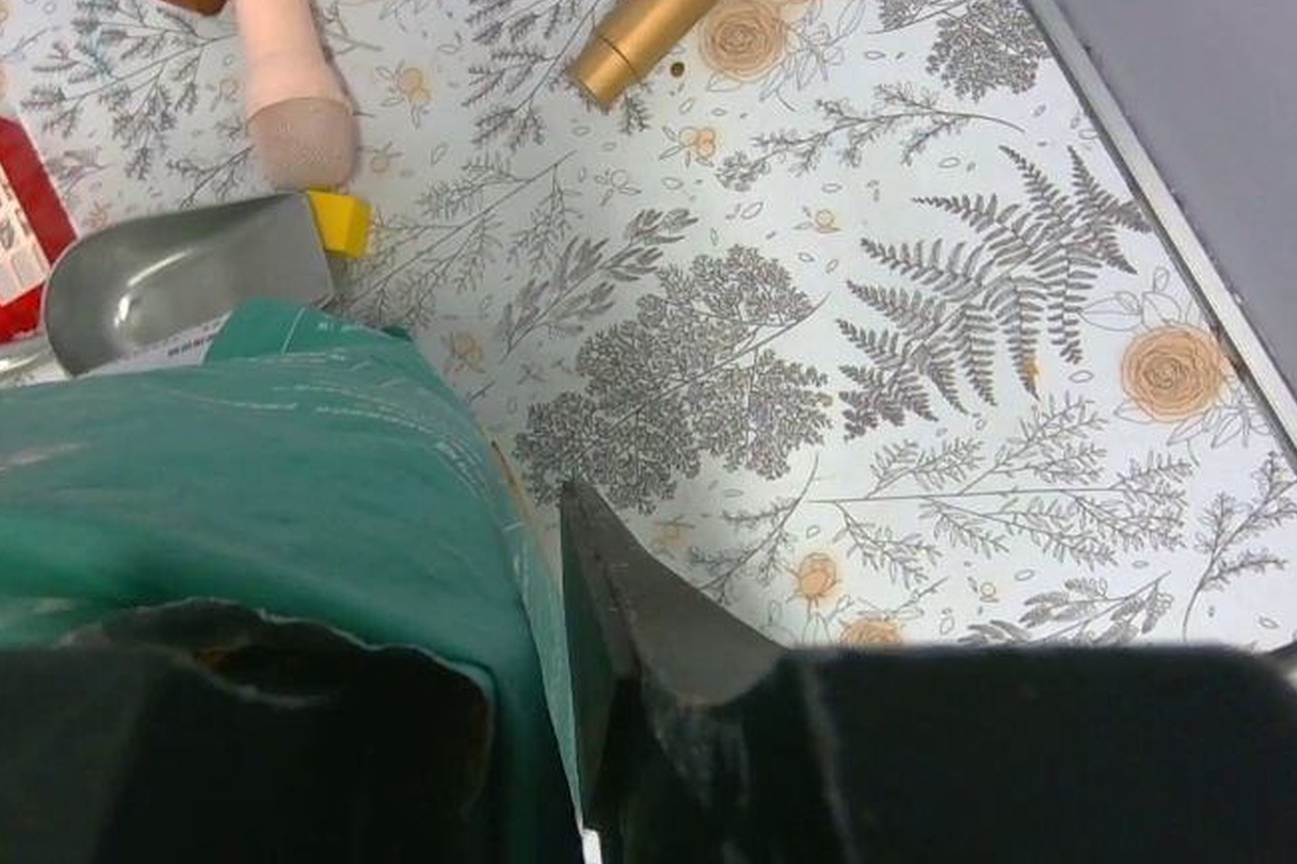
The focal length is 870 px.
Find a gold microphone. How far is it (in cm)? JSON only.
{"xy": [661, 26], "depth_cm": 37.7}
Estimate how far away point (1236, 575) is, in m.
0.36
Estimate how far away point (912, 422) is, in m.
0.38
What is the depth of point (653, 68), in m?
0.40
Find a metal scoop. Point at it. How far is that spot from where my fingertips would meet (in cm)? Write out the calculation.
Where the fingertips would meet: at (520, 503), depth ≈ 14.9 cm
Metal scoop: at (154, 276), depth ≈ 43.6 cm
Ahead = object depth - fingertip depth = 43.6 - 14.9 = 28.7 cm
Right of the fingertips ≈ -18.7 cm
Down from the fingertips ≈ -7.9 cm
Straight-line distance = sqrt(ahead^2 + right^2 + down^2) = sqrt(28.7^2 + (-18.7)^2 + (-7.9)^2) = 35.2 cm
